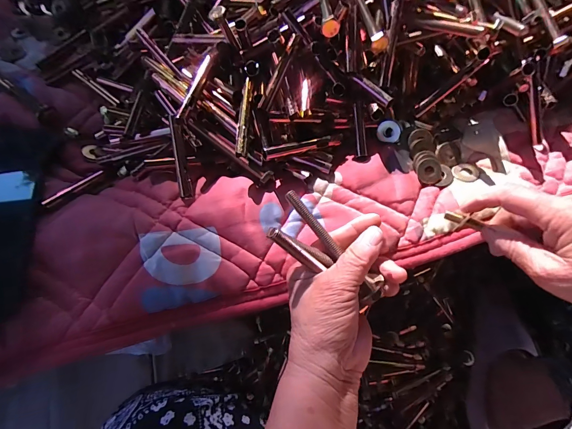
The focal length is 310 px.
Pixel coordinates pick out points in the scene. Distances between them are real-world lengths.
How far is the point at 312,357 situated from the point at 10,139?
1.261ft

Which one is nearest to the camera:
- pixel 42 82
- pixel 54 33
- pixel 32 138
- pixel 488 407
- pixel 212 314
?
pixel 212 314

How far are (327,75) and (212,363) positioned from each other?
1.793ft

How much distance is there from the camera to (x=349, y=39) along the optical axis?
0.30 meters

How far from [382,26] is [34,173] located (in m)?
0.40

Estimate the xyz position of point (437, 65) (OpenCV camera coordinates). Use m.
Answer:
(0.169, -0.166, 0.349)

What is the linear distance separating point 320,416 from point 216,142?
9.75 inches

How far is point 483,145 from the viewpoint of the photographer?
1.075 ft

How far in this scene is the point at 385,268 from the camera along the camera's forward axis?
24.9cm

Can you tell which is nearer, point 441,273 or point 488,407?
point 488,407

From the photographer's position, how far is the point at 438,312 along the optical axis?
0.56 meters

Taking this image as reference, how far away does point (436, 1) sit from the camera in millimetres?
285

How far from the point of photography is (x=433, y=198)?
30.8 centimetres

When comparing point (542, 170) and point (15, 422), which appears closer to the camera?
point (542, 170)

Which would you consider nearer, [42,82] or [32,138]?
[32,138]

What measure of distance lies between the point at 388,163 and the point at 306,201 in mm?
92

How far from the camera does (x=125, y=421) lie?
0.24m

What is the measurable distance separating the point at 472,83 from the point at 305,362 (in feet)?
1.05

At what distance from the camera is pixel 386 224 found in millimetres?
299

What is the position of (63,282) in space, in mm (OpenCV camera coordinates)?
(-189, 58, 266)

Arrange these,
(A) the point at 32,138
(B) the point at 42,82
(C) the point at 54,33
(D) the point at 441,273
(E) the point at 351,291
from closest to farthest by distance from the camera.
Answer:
(E) the point at 351,291, (A) the point at 32,138, (B) the point at 42,82, (C) the point at 54,33, (D) the point at 441,273

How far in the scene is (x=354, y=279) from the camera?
22.0 centimetres

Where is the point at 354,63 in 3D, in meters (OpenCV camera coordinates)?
(0.066, -0.146, 0.303)
